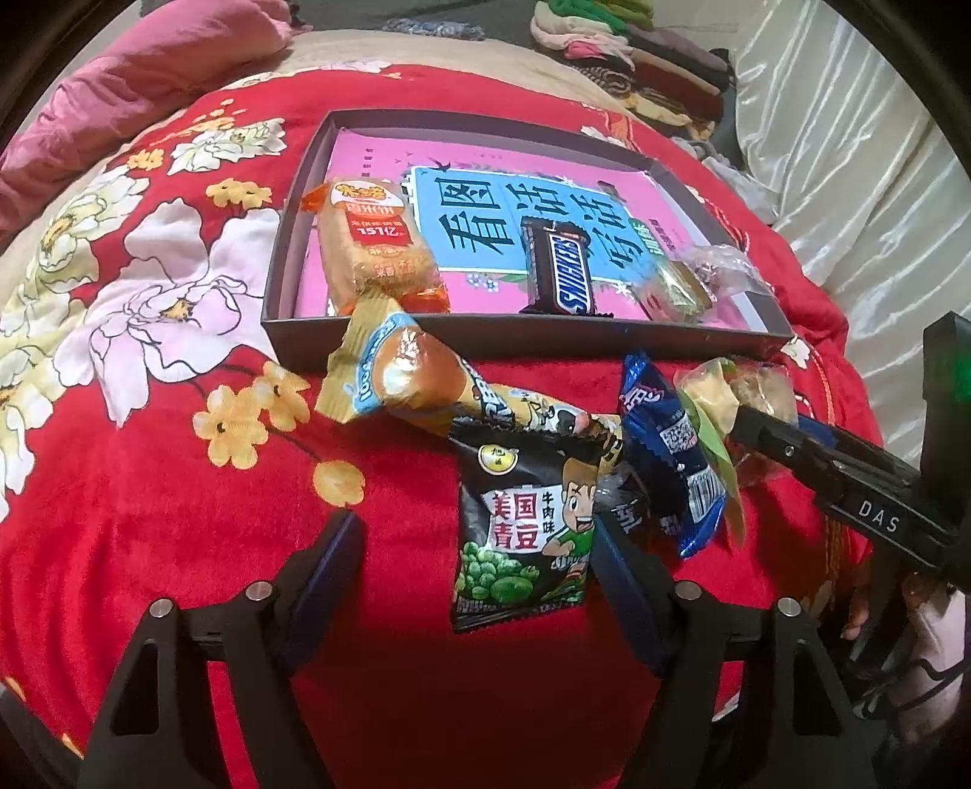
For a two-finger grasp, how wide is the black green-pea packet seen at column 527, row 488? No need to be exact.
about 40 mm
